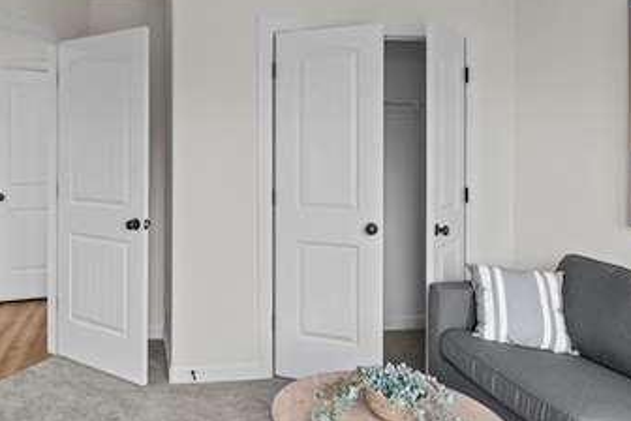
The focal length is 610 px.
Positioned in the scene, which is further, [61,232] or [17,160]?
[17,160]

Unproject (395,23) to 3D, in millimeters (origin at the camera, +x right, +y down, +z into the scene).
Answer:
(447, -1110, 3923)

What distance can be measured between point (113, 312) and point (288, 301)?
1067mm

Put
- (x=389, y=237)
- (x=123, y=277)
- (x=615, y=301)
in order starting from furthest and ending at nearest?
(x=389, y=237), (x=123, y=277), (x=615, y=301)

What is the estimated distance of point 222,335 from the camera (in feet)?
11.9

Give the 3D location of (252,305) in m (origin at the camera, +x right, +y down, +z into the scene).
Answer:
(-0.39, 0.58, 3.70)

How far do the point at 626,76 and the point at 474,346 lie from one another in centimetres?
152

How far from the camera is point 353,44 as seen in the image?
11.8 feet

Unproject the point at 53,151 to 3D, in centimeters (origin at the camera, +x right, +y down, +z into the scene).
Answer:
(-171, -39, 383)

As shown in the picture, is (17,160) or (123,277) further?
(17,160)

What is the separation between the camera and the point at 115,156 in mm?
3547

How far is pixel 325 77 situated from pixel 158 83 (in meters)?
1.27

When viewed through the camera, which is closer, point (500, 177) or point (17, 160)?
point (500, 177)

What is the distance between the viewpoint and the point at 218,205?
3.63m

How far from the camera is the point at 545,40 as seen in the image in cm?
389

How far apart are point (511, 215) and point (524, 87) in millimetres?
773

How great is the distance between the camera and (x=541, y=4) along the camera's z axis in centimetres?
391

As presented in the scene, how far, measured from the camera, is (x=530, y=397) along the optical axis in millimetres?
2419

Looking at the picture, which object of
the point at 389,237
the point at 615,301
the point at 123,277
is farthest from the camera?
the point at 389,237

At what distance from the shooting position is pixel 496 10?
4.14 metres

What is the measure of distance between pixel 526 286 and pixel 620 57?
48.0 inches

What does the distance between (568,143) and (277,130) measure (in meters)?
1.59

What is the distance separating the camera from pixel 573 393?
237 centimetres
